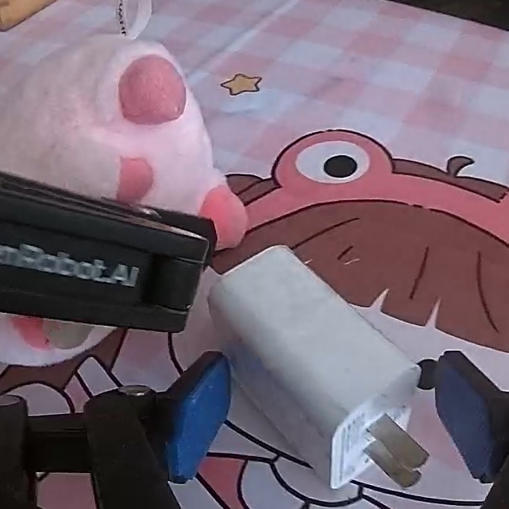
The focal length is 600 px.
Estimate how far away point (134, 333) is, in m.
0.181
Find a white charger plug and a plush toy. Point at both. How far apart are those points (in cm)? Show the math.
White charger plug: pixel (317, 370), depth ≈ 12.7 cm
Plush toy: pixel (103, 121), depth ≈ 15.0 cm
Gap across the image ≈ 8.2 cm
Depth gap = 15.0 - 12.7 = 2.3 cm
Total distance = sqrt(gap across the image^2 + depth gap^2) = sqrt(8.2^2 + 2.3^2) = 8.5 cm
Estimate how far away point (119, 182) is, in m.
0.152
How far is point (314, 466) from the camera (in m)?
0.145
